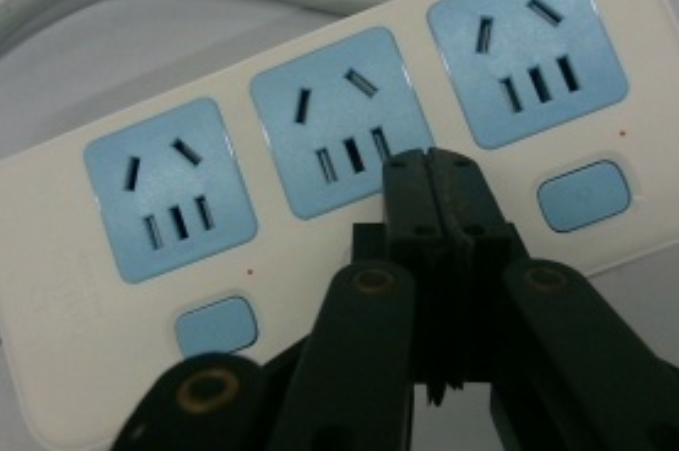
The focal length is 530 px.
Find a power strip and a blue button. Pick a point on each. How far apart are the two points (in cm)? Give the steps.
Power strip: pixel (160, 224), depth ≈ 11.8 cm
Blue button: pixel (582, 197), depth ≈ 11.0 cm
Difference in the image plane ≈ 9.1 cm
Depth difference = 11.8 - 11.0 = 0.8 cm
Total distance = sqrt(difference in the image plane^2 + depth difference^2) = sqrt(9.1^2 + 0.8^2) = 9.1 cm
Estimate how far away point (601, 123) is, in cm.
11.1
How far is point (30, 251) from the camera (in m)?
0.122
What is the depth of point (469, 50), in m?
0.115
